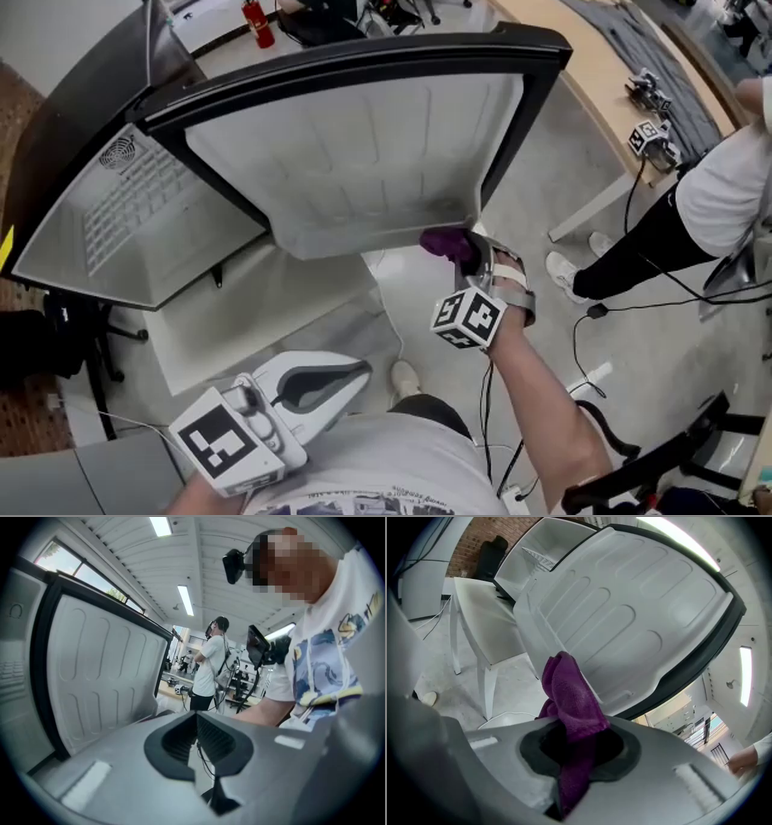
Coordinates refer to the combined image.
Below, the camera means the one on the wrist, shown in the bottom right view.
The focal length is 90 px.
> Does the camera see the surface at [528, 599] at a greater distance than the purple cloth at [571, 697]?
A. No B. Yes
B.
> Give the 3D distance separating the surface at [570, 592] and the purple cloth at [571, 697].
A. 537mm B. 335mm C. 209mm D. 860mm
C.
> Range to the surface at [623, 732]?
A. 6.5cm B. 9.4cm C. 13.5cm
A.
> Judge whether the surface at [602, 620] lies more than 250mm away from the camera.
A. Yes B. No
B.
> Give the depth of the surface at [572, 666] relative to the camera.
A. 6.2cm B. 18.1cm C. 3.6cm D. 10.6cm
D.
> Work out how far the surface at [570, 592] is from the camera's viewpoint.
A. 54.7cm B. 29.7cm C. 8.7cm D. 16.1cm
D.
